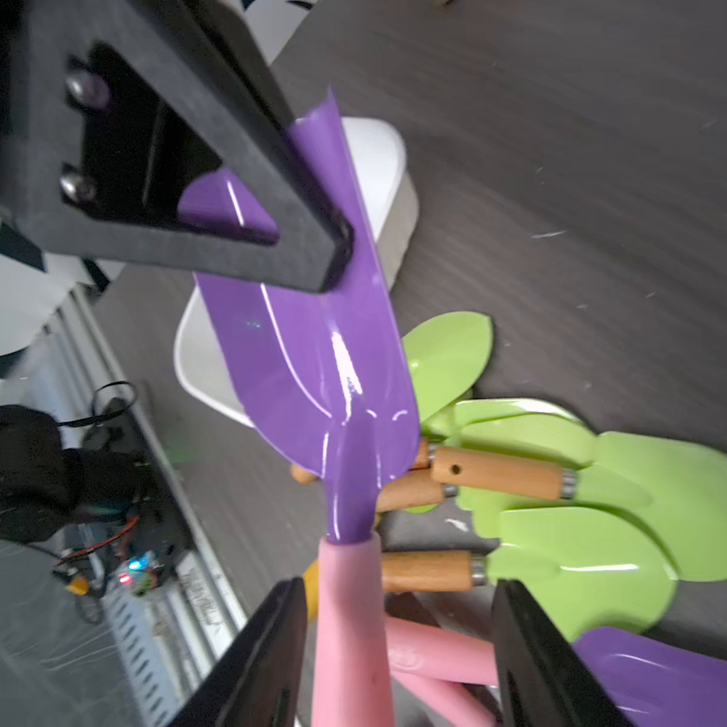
Tell me if the fingertips are on the left or right side of the pink handle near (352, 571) as seen in the image.
=> right
Which way, up or down in the image, would the pink handle have to slide to end up at the purple blade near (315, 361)?
=> up
Moving the gripper left: does that take it toward the purple blade? True or false?
=> True.
